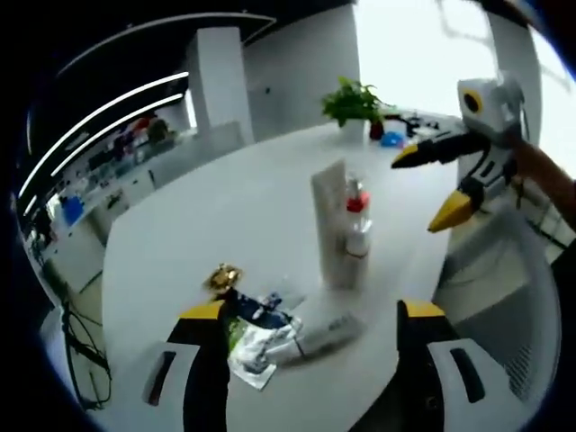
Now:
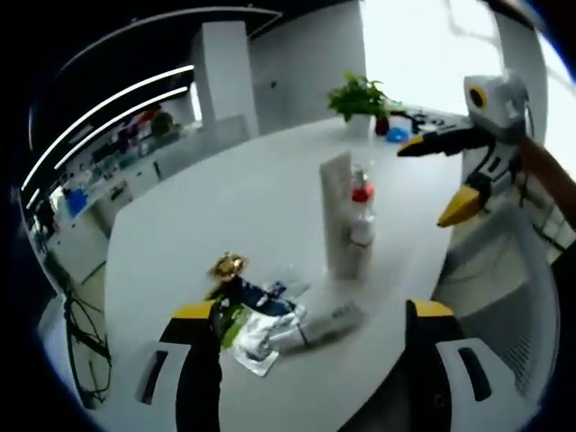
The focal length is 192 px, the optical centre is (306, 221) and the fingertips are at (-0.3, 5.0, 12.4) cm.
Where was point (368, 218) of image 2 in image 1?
[364, 227]
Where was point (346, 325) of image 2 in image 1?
[344, 337]
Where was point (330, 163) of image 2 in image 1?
[323, 173]
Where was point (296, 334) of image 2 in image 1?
[293, 347]
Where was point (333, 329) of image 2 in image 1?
[330, 341]
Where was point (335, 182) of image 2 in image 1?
[328, 193]
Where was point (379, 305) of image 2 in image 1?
[377, 315]
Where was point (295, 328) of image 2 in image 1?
[291, 341]
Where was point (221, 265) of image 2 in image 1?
[216, 277]
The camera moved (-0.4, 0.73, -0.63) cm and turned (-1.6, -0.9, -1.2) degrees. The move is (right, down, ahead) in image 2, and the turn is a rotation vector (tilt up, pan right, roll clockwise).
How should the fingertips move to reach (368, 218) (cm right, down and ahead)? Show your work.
Match in image 1: (364, 227)
Lens distortion: small
With the camera's turn undone = (364, 227) rotated by (1.6, 0.9, 1.2) degrees = (367, 223)
Parallax in y = 223 − 218 = 5 px, too small to triangulate
Depth ≈ 21.4 cm
Right of the camera ≈ 7.2 cm
Down from the camera ≈ -0.4 cm
From the fingertips = (right, down, depth) − fingertips = (7.2, -0.4, 21.4) − (-0.3, 5.0, 12.4) = (7.5, -5.4, 9.0) cm
Between the fingers? no
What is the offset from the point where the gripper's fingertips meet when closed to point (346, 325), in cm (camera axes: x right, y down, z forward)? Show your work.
Match in image 1: (344, 337)
Lens distortion: too large to triangulate
Depth ≈ 20.9 cm
Right of the camera ≈ 5.0 cm
Down from the camera ≈ 12.9 cm
From the fingertips = (right, down, depth) − fingertips = (5.0, 12.9, 20.9) − (-0.3, 5.0, 12.4) = (5.3, 7.9, 8.5) cm
Between the fingers? no
